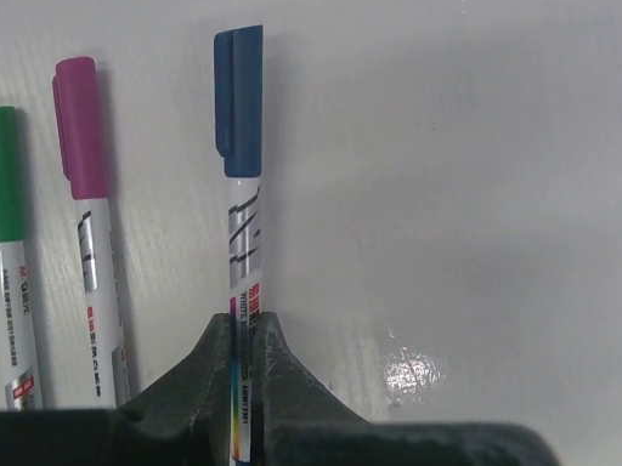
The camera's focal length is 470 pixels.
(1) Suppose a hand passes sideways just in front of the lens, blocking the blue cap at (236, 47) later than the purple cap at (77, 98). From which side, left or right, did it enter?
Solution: Left
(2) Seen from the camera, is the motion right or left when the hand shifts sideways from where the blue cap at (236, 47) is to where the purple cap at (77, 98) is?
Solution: Left
